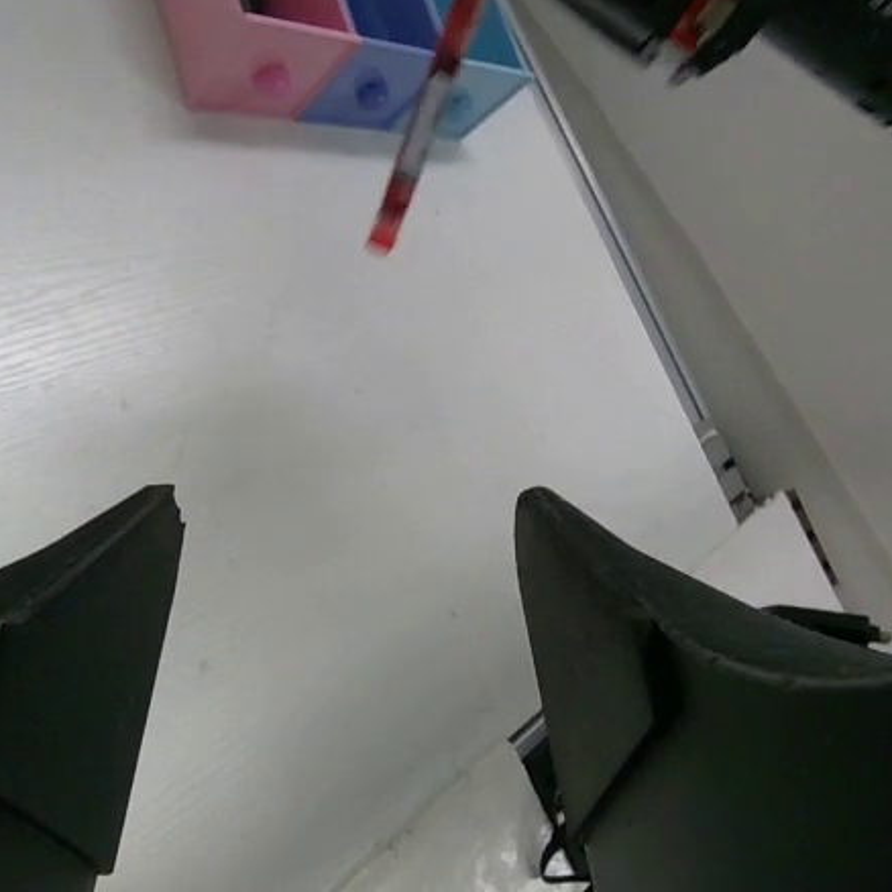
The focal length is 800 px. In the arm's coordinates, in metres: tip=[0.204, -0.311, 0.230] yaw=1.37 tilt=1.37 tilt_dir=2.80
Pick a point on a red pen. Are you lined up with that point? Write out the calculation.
Red pen: at (463, 17)
Spot straight below the gripper: (43, 651)
Gap right in the picture ≈ 0.045 m
Gap up in the picture ≈ 0.170 m
Picture right, in the arm's axes = (cos(yaw), sin(yaw)) = (cos(1.37), sin(1.37)) = (0.199, 0.980)
Picture up, in the arm's axes = (-sin(yaw), cos(yaw)) = (-0.980, 0.199)
Move = gap right · picture right + gap up · picture up = 0.045 · (0.199, 0.980) + 0.170 · (-0.980, 0.199) = (-0.158, 0.078) m
Target = tip + move = (0.204, -0.311) + (-0.158, 0.078) = (0.046, -0.233) m
Length of the move = √((-0.158)² + 0.078²) = 0.176 m
Lined up (within 0.02 m)? 0.176 ≥ 0.02, so no
